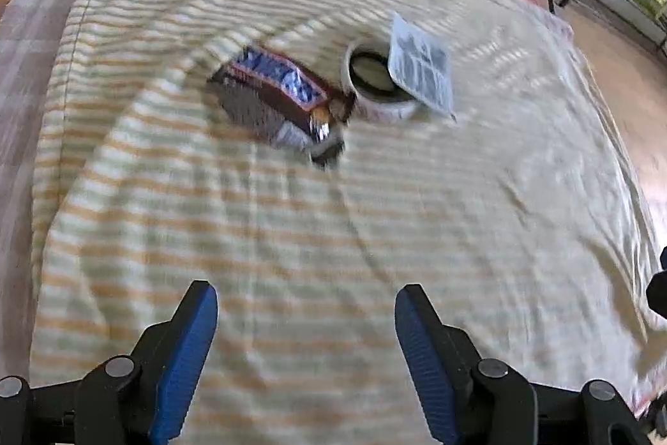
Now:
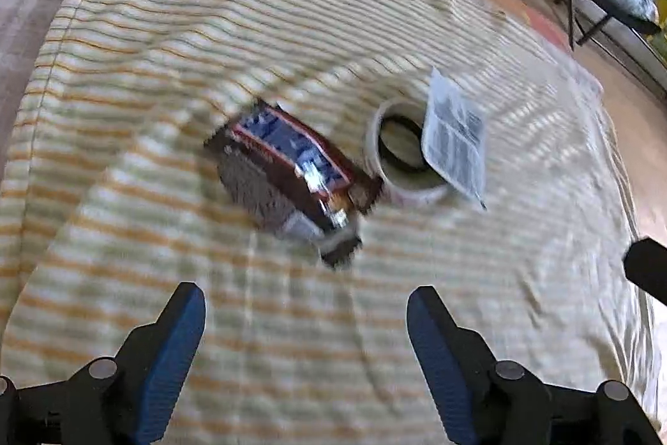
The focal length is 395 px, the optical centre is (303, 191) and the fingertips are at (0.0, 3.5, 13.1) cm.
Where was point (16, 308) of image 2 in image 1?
[55, 220]
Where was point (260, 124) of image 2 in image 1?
[250, 60]
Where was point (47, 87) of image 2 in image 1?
[73, 57]
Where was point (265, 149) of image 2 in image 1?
[256, 78]
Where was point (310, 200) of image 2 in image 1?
[297, 115]
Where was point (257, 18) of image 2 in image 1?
out of view
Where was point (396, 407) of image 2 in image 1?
[395, 287]
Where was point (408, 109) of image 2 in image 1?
[376, 46]
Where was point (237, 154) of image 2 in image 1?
[233, 85]
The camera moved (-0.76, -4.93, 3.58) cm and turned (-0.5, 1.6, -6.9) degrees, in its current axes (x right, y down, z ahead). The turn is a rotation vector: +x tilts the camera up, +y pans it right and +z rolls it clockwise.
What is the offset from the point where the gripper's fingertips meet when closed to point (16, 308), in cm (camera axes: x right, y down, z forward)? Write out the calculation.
Same point in image 1: (55, 220)
Lens distortion: too large to triangulate
Depth by eye ≈ 11.8 cm
Right of the camera ≈ -11.1 cm
Down from the camera ≈ 4.5 cm
Offset = (right, down, depth) - fingertips = (-11.1, 4.5, 11.8) - (0.0, 3.5, 13.1) = (-11.1, 1.0, -1.3) cm
Would closing now pinch that exact spot? no
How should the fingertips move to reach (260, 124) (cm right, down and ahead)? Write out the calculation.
Same point in image 1: (250, 60)
Lens distortion: too large to triangulate
Depth by eye ≈ 17.7 cm
Right of the camera = (x - centre x) × depth / focal length = (260 - 303) × 17.7 / 395 = -1.9 cm
Down from the camera = (y - centre y) × depth / focal length = (124 - 191) × 17.7 / 395 = -3.0 cm
Offset = (right, down, depth) - fingertips = (-1.9, -3.0, 17.7) - (0.0, 3.5, 13.1) = (-1.9, -6.5, 4.6) cm
Would closing now pinch that exact spot? no
